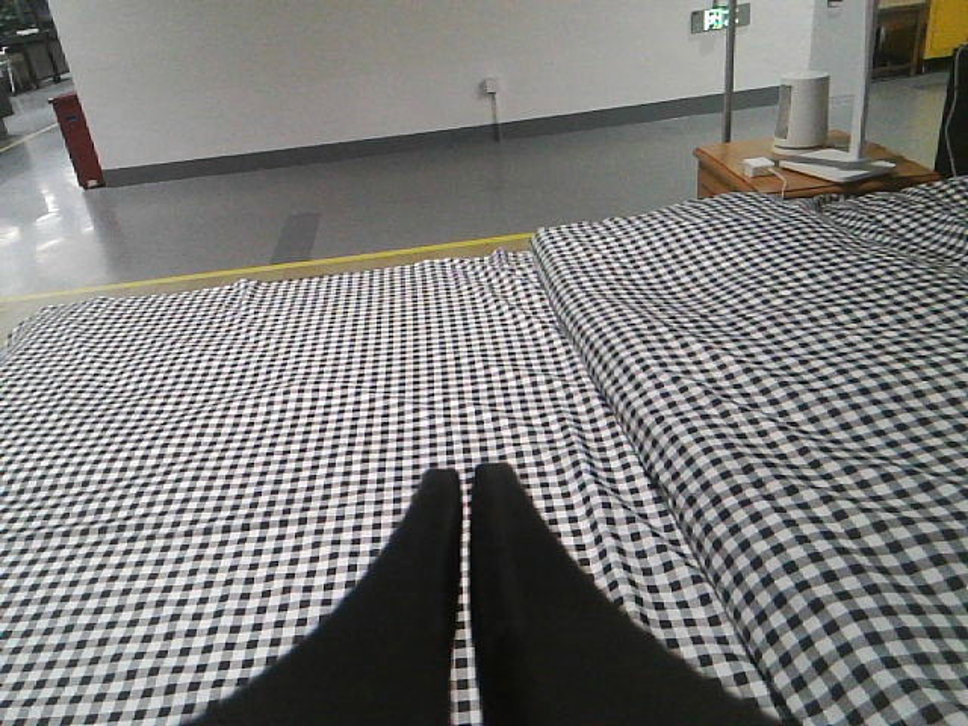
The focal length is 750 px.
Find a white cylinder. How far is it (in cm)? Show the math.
Pixel: (805, 89)
Endpoints: (801, 149), (803, 72)
Apparent span = √((803 − 801)² + (149 − 72)²) = 77 px
Real span ≈ 18.0 cm
Distance from the camera = focal length × real span ÷ apparent span = 750 × 18.0 ÷ 77 = 175.3 cm
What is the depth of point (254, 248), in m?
3.239
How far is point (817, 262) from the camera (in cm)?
106.7
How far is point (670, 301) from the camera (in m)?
1.066
